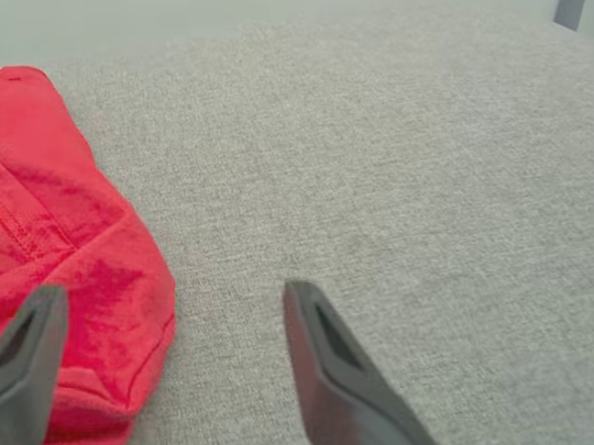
Q: Tell me the distance from the viewpoint to the surface at (161, 381).
A: approx. 17.9 centimeters
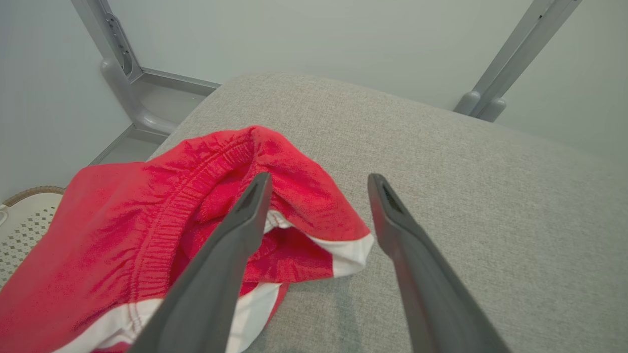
Q: Tell me the distance from the viewpoint to the surface at (513, 56).
A: approx. 49.4 centimeters
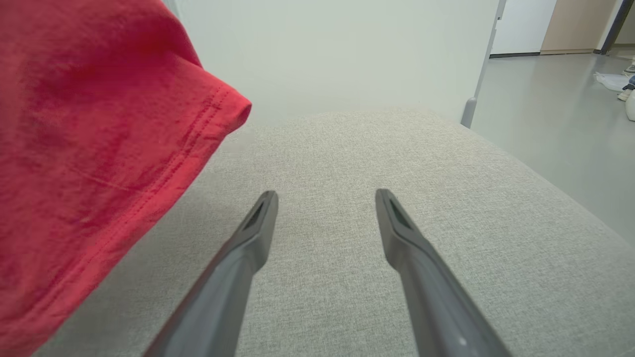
Q: Tell me the distance from the viewpoint to the surface at (247, 178).
A: approx. 29.9 centimeters
